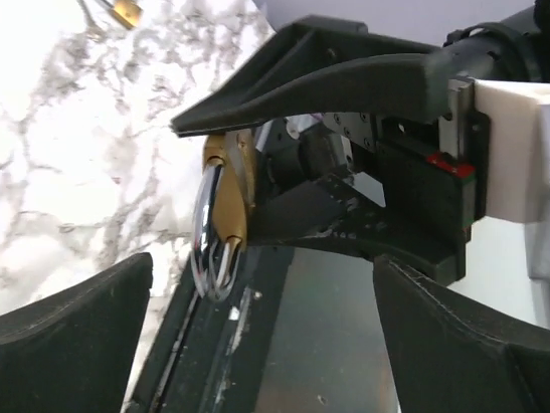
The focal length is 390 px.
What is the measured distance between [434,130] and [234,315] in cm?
35.8

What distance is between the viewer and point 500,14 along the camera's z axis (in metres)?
0.612

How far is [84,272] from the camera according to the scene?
13.48 inches

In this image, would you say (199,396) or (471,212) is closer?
(471,212)

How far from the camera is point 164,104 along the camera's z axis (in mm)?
452

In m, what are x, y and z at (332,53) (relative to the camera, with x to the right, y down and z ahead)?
(0.025, -0.067, 0.173)

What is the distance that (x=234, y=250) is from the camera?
0.638ft

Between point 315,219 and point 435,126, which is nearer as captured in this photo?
point 435,126

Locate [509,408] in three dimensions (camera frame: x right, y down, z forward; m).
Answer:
(0.038, 0.032, 0.062)

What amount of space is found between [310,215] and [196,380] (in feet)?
0.911

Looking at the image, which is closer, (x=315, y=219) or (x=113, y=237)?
(x=315, y=219)

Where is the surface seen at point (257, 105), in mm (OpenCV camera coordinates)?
(-7, -42, 164)

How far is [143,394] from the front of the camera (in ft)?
1.182

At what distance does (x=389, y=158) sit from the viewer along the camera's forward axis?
0.183m

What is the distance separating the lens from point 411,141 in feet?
0.574

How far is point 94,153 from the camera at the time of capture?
1.224 feet

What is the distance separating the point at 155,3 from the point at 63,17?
0.423ft

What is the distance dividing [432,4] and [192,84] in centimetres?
41.4

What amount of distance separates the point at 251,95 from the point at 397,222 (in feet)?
0.306

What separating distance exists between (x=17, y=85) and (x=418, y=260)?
347 mm

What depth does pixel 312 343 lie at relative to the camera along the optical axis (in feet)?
1.856

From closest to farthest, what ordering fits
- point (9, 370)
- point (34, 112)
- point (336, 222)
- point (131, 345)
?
point (9, 370) < point (131, 345) < point (336, 222) < point (34, 112)

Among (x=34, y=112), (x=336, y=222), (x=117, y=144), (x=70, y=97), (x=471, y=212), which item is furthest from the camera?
(x=117, y=144)
